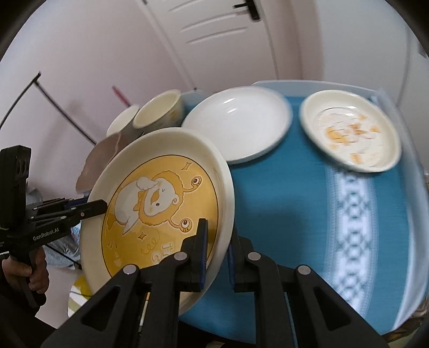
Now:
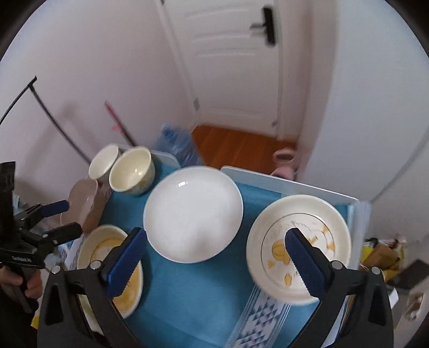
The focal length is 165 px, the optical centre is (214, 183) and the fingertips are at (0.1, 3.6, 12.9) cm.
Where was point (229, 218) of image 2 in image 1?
[276, 115]
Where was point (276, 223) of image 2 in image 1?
[320, 115]
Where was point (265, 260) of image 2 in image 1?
[326, 143]
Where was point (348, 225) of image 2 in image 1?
[379, 108]
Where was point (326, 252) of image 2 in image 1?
[373, 133]
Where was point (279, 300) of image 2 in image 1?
[359, 172]
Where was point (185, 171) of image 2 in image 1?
[218, 94]
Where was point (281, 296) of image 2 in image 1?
[360, 168]
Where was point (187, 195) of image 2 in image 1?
[227, 109]
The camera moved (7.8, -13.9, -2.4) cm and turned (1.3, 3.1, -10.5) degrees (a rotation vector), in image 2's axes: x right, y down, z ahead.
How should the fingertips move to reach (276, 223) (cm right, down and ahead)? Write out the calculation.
Match in image 1: (320, 115)
Lens distortion: too large to triangulate
Depth ≈ 24.5 cm
Right of the camera ≈ 10.0 cm
Down from the camera ≈ 6.5 cm
From the fingertips = (right, down, depth) - fingertips = (10.0, 6.5, 24.5) - (0.1, 3.6, 12.9) = (9.9, 2.9, 11.6) cm
Would closing now pinch that exact spot? no
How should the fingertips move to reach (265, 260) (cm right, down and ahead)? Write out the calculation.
Match in image 1: (326, 143)
Lens distortion: too large to triangulate
Depth ≈ 22.0 cm
Right of the camera ≈ 7.6 cm
Down from the camera ≈ 11.5 cm
From the fingertips = (right, down, depth) - fingertips = (7.6, 11.5, 22.0) - (0.1, 3.6, 12.9) = (7.5, 7.9, 9.1) cm
Would closing now pinch that exact spot? no
